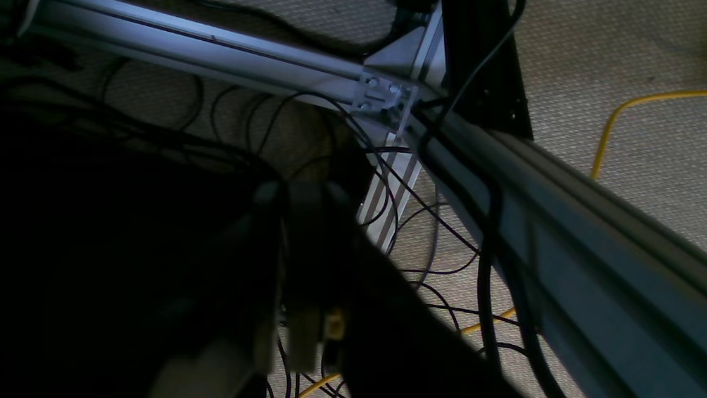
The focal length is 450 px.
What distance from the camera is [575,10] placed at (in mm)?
643

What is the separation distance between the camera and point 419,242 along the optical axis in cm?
69.1

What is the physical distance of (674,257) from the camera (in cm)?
21.4

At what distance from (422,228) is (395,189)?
10.8 centimetres

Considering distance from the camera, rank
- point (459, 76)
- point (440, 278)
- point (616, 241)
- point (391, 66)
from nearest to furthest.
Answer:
point (616, 241) < point (459, 76) < point (391, 66) < point (440, 278)

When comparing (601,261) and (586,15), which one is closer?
(601,261)

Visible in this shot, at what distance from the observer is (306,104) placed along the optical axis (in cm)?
60.9

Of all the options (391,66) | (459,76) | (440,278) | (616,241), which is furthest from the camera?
(440,278)

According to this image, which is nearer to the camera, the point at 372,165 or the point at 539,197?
the point at 539,197

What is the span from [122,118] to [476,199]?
0.50m

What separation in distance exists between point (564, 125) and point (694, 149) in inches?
7.98

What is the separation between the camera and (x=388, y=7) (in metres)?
0.55

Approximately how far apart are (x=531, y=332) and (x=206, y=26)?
0.47 metres

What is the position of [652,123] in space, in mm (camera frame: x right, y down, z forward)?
(426, -105, 712)

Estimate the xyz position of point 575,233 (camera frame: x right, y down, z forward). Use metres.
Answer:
(0.107, 0.018, 0.232)

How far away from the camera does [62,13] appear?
0.48 meters

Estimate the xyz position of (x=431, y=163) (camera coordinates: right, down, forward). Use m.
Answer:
(0.056, -0.026, 0.344)

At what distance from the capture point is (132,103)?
22.86 inches

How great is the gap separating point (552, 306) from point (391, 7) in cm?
42.4

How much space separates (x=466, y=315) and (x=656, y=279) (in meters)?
0.57

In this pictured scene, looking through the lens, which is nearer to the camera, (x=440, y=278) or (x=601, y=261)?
(x=601, y=261)

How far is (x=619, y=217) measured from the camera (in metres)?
0.24

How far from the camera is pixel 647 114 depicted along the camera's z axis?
2.317ft
